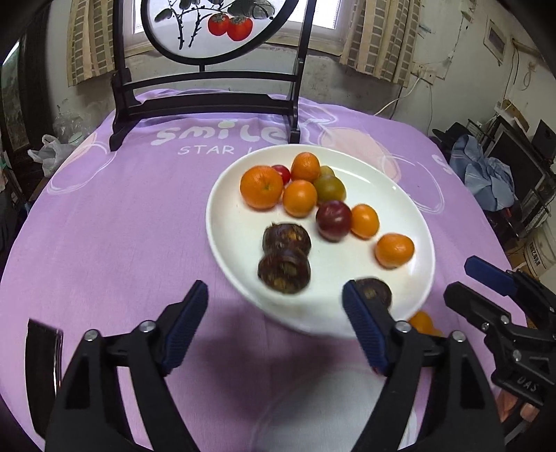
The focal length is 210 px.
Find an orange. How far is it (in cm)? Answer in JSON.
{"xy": [261, 185], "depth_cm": 20.7}
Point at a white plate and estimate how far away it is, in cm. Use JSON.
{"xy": [236, 228], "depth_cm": 21.3}
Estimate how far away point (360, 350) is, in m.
0.157
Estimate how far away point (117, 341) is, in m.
0.063
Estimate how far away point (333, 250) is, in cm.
21.5
